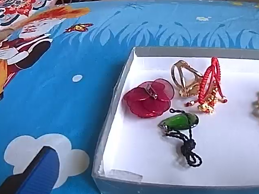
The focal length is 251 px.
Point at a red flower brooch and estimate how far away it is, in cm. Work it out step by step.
Position in the image: (148, 97)
Endpoints: (129, 111), (172, 88)
Apparent size = √((172 − 129)² + (111 − 88)²) = 49 px
Real size ≈ 4.8 cm
Distance = focal length × real size ÷ apparent size = 251 × 4.8 ÷ 49 = 24.6 cm
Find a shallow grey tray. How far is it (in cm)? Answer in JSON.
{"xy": [179, 193], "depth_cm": 15.4}
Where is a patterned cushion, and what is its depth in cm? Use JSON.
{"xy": [5, 11], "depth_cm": 56.7}
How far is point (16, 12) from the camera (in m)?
0.570
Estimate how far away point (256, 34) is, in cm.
38.0
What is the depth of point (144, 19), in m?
0.417
